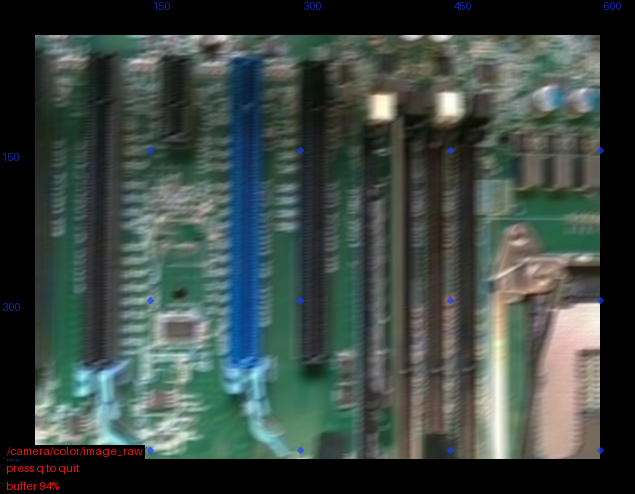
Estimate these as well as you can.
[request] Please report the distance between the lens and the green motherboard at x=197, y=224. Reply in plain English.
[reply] Looking through the camera, the green motherboard at x=197, y=224 is about 0.191m away.
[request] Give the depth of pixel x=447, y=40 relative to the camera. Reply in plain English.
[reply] From the viewpoint of this photo, pixel x=447, y=40 is 0.193m away.
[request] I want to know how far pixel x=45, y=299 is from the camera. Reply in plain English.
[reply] The distance from the camera to pixel x=45, y=299 comes out to 0.184m.
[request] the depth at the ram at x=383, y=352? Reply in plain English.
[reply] The image puts the ram at x=383, y=352 at a depth of 0.196m.
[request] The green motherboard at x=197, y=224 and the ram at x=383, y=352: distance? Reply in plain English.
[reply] The vector from the green motherboard at x=197, y=224 to the ram at x=383, y=352 has a length of 0.069m.
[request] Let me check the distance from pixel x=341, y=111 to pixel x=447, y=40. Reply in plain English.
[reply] The distance of pixel x=341, y=111 from pixel x=447, y=40 is about 0.040m.
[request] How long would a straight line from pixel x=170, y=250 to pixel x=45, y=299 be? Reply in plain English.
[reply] Measured point to point, pixel x=170, y=250 and pixel x=45, y=299 are 0.038m apart.
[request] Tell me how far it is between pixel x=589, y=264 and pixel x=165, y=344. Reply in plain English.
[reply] The vector from pixel x=589, y=264 to pixel x=165, y=344 has a length of 0.137m.
